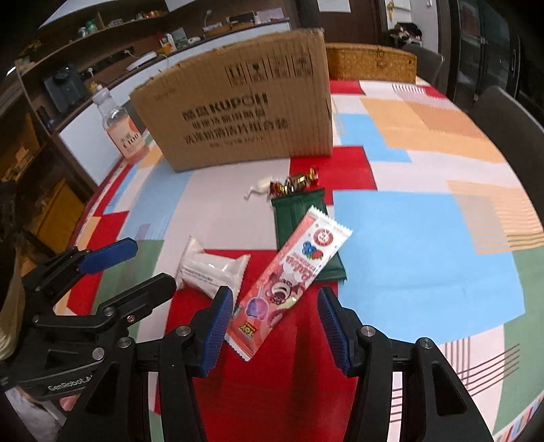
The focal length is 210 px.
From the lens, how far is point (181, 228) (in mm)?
226

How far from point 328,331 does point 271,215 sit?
0.445ft

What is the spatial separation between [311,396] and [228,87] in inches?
10.96

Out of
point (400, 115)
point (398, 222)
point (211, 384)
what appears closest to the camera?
point (211, 384)

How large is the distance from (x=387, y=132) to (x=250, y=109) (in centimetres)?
20.4

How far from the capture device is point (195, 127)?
217 mm

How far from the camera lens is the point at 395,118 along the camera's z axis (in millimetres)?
273

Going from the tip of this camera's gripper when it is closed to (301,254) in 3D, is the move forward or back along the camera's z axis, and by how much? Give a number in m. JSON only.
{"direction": "forward", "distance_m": 0.023}

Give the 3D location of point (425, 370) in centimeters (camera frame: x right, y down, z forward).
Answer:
(5.5, 5.0, 4.9)

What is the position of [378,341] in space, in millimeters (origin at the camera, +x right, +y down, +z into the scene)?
(42, 43, 69)

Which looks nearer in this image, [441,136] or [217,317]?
[217,317]

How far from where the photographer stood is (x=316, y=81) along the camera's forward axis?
0.511ft

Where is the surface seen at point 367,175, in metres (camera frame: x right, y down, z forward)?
(0.103, -0.066, 0.213)

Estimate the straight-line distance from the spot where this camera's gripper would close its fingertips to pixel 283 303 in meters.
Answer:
0.019

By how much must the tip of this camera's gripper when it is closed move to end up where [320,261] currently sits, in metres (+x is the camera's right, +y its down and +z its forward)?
(0.031, -0.017, 0.018)

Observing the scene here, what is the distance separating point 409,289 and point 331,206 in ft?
0.352

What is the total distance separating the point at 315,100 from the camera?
6.90 inches

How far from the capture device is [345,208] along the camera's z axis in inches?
7.66

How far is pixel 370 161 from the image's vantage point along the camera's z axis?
225mm

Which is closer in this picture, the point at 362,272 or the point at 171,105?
the point at 362,272

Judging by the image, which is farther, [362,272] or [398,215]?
[398,215]

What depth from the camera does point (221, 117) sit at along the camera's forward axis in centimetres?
20.4

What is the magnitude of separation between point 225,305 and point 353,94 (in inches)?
17.57

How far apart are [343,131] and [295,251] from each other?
0.712ft

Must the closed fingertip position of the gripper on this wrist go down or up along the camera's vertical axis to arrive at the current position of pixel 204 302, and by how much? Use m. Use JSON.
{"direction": "down", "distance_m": 0.024}

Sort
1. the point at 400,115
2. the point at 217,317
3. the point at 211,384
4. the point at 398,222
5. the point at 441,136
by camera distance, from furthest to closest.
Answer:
the point at 400,115 > the point at 441,136 > the point at 398,222 > the point at 211,384 > the point at 217,317

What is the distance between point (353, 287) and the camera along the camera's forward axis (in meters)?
0.153
